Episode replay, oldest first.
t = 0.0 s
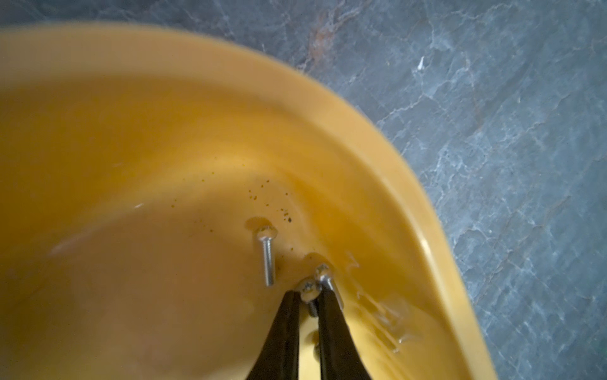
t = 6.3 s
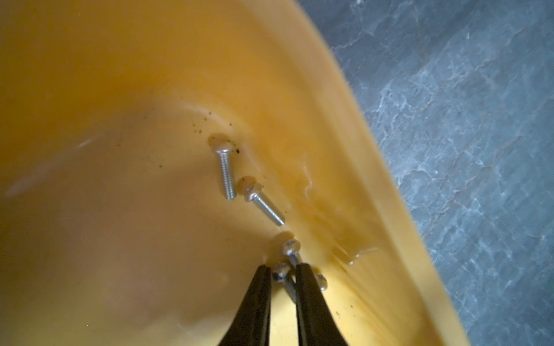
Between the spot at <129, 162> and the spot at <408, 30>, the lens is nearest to the spot at <129, 162>.
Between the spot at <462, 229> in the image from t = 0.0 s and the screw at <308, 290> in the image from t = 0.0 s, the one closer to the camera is the screw at <308, 290> in the image from t = 0.0 s.
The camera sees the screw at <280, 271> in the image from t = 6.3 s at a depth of 3.7 in.
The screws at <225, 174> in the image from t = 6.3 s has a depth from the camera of 3.4 in.
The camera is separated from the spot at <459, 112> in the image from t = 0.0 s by 4.7 in.
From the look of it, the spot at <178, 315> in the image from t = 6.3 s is 3.6 in from the camera.
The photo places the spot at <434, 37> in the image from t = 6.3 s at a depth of 4.4 in.
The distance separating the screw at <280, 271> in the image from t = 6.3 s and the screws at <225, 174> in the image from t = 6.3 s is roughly 2.1 in.
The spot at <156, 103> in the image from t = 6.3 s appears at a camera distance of 3.2 in.
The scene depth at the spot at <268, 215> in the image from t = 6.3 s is 3.7 in.
